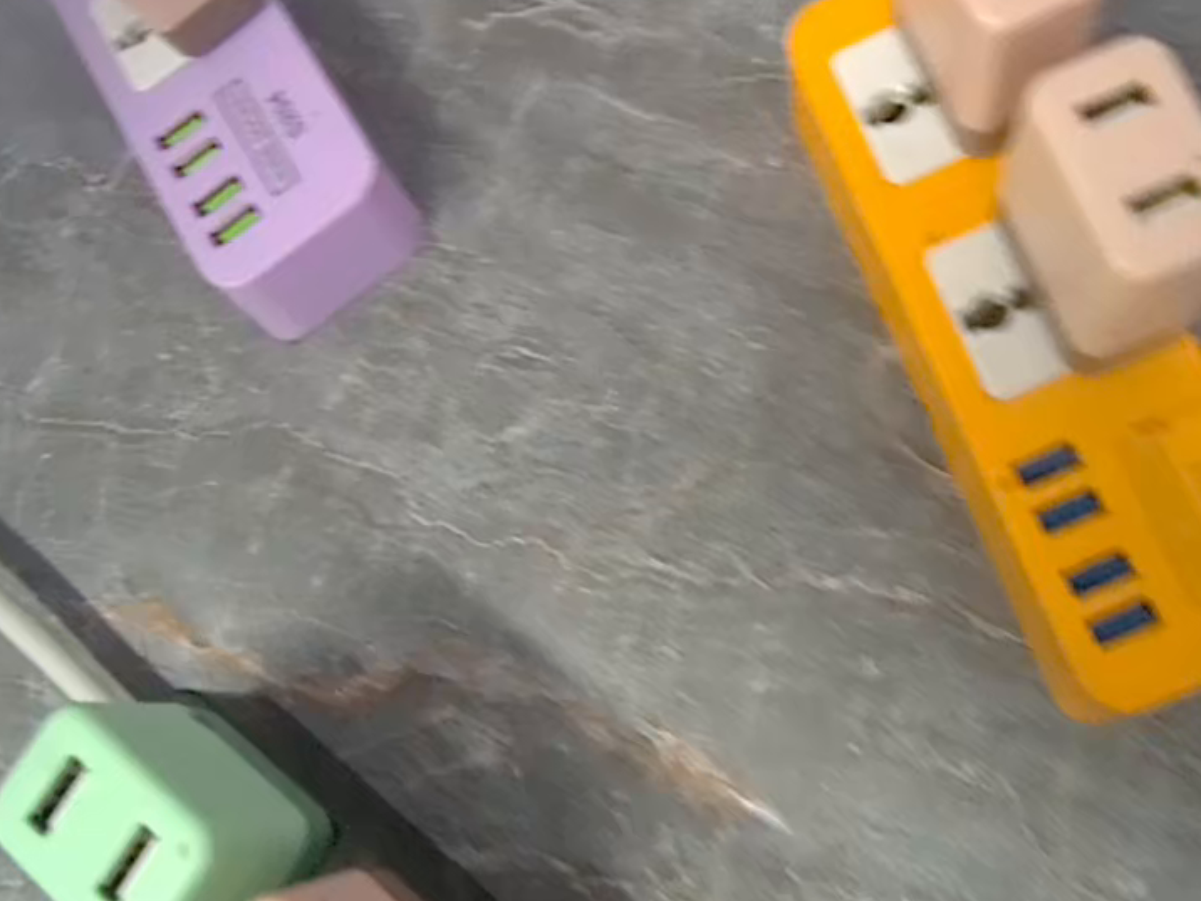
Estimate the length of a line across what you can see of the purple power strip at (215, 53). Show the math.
Real size ≈ 5.1 cm
Endpoints: (113, 120), (284, 10)
Size in the image = √((284 − 113)² + (120 − 10)²) = 203 px
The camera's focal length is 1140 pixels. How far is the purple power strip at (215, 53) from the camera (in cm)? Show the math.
Depth = focal length × real size / size in the image = 1140 × 5.1 / 203 = 28.6 cm
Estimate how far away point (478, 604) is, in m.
0.27
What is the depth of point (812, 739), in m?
0.25
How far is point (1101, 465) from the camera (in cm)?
22.2
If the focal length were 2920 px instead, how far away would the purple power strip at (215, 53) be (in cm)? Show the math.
Depth = focal length × real size / size in the image = 2920 × 5.1 / 203 = 73.4 cm
